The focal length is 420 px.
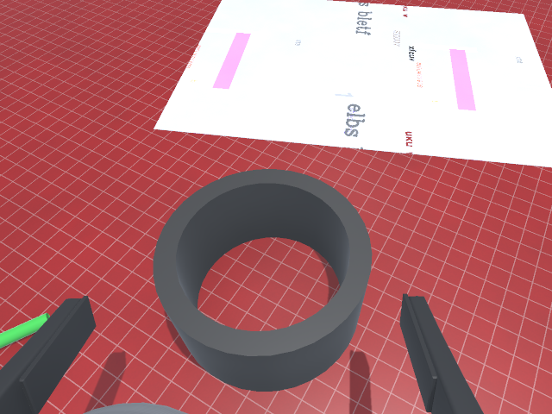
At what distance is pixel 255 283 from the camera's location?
9.03 inches

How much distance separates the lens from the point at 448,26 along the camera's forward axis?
38.5 centimetres

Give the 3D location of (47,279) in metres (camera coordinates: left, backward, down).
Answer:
(0.124, -0.238, 0.039)

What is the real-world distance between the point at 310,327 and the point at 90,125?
238 millimetres

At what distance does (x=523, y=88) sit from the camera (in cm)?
32.3

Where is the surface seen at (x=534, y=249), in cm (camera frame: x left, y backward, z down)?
(-14.9, -23.3, 2.5)

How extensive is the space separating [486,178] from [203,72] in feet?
0.77

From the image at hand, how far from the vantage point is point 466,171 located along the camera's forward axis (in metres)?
0.27

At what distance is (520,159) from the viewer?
0.28m

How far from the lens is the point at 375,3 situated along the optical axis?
1.367 feet

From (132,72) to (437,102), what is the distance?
0.812 feet

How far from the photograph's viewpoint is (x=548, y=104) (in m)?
0.31

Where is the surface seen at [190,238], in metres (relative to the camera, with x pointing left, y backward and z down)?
(0.040, -0.203, 0.015)

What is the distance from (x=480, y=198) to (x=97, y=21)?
0.37 m

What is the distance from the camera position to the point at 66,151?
0.986 feet

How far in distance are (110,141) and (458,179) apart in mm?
239

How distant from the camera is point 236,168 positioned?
0.28 m
